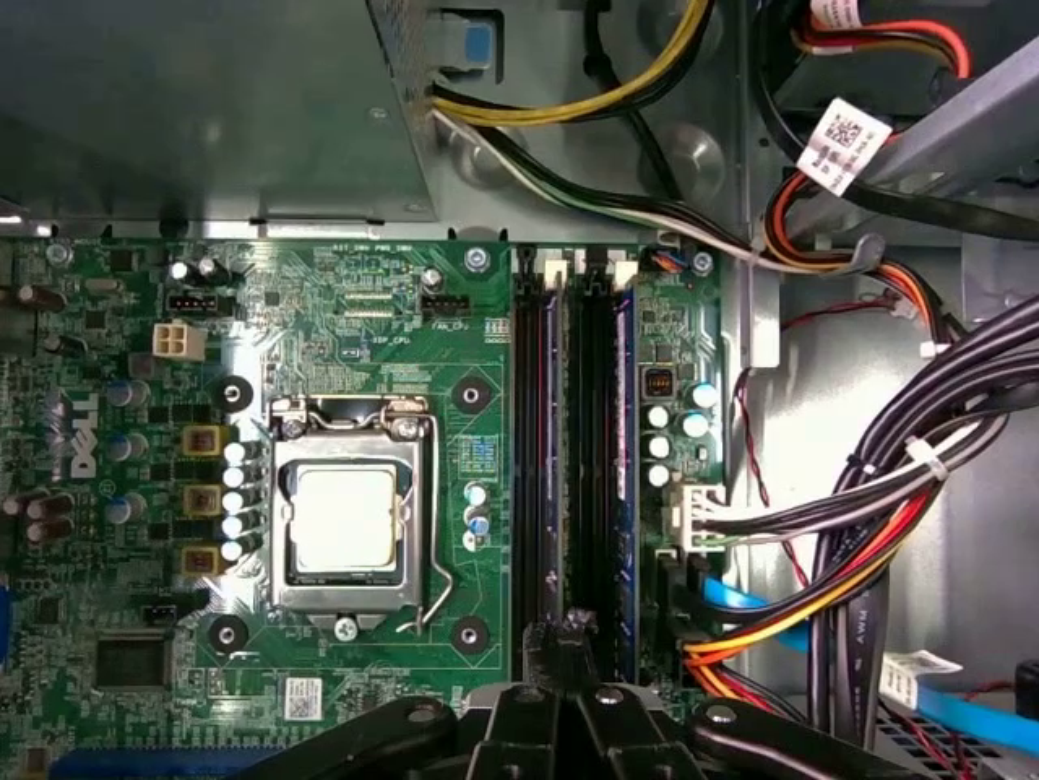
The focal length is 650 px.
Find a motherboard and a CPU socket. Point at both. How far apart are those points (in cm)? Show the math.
Motherboard: pixel (309, 472), depth: about 19.6 cm
CPU socket: pixel (351, 455), depth: about 19.7 cm
Offset in the image plane: about 1.4 cm
Depth offset = 19.7 - 19.6 = 0.1 cm
Straight-line distance = sqrt(offset in the image plane^2 + depth offset^2) = sqrt(1.4^2 + 0.1^2) = 1.4 cm
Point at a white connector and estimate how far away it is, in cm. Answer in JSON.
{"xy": [174, 340], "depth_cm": 19.1}
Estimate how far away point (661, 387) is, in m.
0.199
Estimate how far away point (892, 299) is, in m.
0.220
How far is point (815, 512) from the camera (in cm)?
15.8
